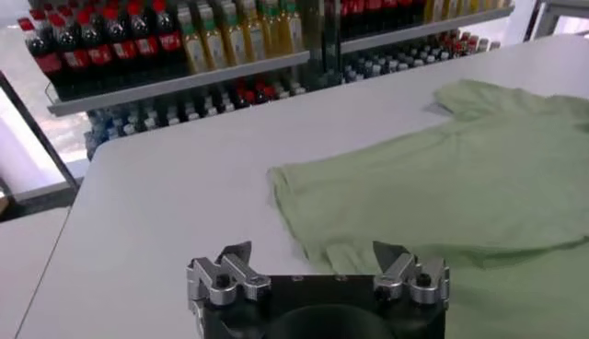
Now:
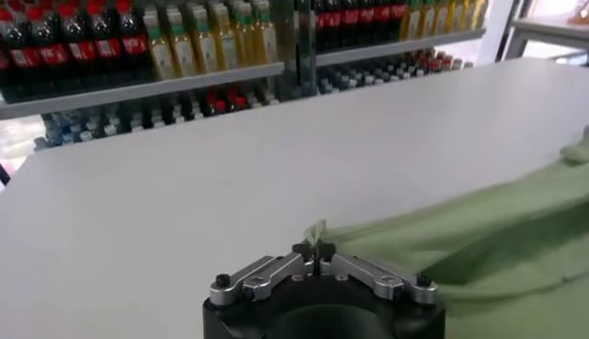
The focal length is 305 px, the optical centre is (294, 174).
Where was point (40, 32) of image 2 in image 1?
[88, 35]
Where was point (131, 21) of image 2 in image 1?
[166, 19]
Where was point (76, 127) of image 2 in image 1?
[119, 121]
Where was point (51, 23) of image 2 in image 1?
[95, 25]
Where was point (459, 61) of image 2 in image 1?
[485, 41]
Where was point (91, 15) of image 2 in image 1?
[131, 15]
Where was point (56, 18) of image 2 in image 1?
[99, 20]
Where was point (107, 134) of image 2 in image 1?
[147, 127]
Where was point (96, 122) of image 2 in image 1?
[136, 116]
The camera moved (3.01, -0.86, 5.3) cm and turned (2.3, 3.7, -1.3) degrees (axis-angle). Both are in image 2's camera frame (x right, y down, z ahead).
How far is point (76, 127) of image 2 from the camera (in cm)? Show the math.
Same point in image 1: (119, 121)
Lens distortion: small
Corrected for the turn = (119, 121) rotated by (-2.3, -3.7, 1.3) degrees = (94, 127)
Disparity in x = 94 - 76 = 18 px
Pixels from centre = 94 - 294 = -200 px
Depth = (focal length * move right - pixels from centre * move ahead) / disparity = (305 * 3.01 - (-200) * 5.3) / 18 = (918.05 - (-1060)) / 18 = 1978.05 / 18 = 109.9 cm
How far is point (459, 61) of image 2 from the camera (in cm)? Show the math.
Same point in image 1: (485, 41)
Lens distortion: small
Corrected for the turn = (485, 41) rotated by (-2.3, -3.7, 1.3) degrees = (459, 64)
Disparity in y = 64 - 61 = 3 px, too small to triangulate
Estimated depth ~ 148.8 cm
